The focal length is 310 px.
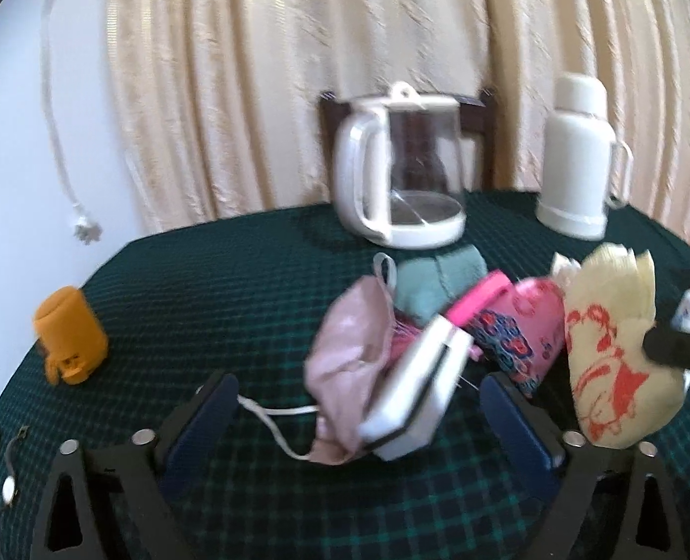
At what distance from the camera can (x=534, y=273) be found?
0.292m

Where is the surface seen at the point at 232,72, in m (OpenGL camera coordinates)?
(-0.242, 0.437, -0.505)

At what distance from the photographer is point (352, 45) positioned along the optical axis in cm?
53.3

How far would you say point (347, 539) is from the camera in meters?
0.114

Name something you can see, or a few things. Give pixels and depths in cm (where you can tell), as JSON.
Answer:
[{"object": "glass kettle", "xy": [402, 168]}, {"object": "white thermos", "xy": [581, 159], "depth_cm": 30.4}, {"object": "pink patterned pouch", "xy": [516, 327], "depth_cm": 18.6}, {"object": "pink face mask", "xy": [353, 347], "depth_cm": 22.5}, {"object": "teal cloth", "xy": [432, 277], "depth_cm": 24.3}, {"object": "green checked table", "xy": [209, 287], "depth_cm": 34.8}]

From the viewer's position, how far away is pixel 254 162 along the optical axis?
63.2 centimetres

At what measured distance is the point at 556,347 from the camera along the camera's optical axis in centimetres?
17.2

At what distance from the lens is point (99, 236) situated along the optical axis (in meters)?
0.505

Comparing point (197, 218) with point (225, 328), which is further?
point (197, 218)

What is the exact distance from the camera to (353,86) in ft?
1.950

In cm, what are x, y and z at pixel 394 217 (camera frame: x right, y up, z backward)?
(5.8, 7.4, -35.3)

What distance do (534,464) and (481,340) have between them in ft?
0.513

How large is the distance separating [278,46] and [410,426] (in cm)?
63.2

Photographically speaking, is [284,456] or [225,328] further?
[225,328]

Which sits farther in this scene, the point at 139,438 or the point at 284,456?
the point at 284,456

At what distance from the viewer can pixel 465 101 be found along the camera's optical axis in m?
0.584

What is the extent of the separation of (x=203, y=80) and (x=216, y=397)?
63.7 centimetres

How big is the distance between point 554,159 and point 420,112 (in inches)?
8.83
